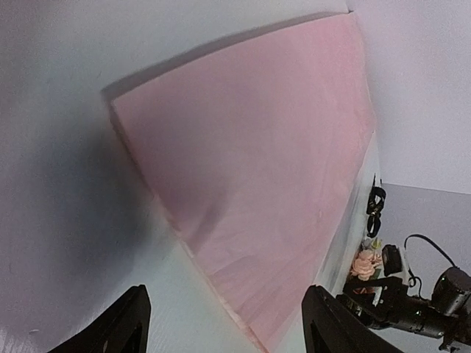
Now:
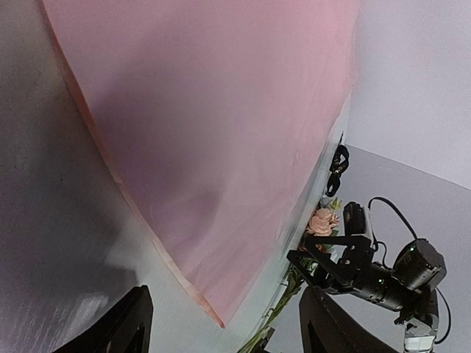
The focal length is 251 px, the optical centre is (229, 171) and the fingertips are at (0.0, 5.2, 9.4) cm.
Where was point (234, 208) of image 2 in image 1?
[266, 264]
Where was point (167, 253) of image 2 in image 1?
[219, 293]
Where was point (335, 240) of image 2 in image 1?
[369, 283]
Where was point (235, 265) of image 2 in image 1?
[272, 307]
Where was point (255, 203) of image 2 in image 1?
[285, 258]
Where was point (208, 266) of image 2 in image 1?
[250, 307]
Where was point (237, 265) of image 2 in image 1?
[274, 306]
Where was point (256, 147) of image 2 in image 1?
[277, 219]
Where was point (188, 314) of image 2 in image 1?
[239, 345]
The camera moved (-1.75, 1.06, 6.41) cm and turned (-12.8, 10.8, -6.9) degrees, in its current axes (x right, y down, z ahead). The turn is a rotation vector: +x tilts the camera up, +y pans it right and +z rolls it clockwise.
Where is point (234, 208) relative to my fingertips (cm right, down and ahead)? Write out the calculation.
In image 1: (266, 264)
Lens distortion: too large to triangulate
Depth ≈ 15.4 cm
Right of the camera = (x - centre x) · depth / focal length = (234 - 229) · 15.4 / 251 = 0.3 cm
Down from the camera = (y - centre y) · depth / focal length = (208 - 171) · 15.4 / 251 = 2.3 cm
Offset = (right, down, depth) - fingertips = (0.3, 2.3, 15.4) - (0.0, 5.2, 9.4) = (0.3, -2.9, 6.0) cm
If I closed now, would that point be between the fingertips? no
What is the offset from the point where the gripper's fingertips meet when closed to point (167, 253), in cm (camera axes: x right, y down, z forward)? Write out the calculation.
In image 1: (219, 293)
Lens distortion: too large to triangulate
Depth ≈ 10.5 cm
Right of the camera ≈ -2.7 cm
Down from the camera ≈ 3.6 cm
Offset = (right, down, depth) - fingertips = (-2.7, 3.6, 10.5) - (0.0, 5.2, 9.4) = (-2.7, -1.6, 1.1) cm
If I closed now, would that point be between the fingertips? no
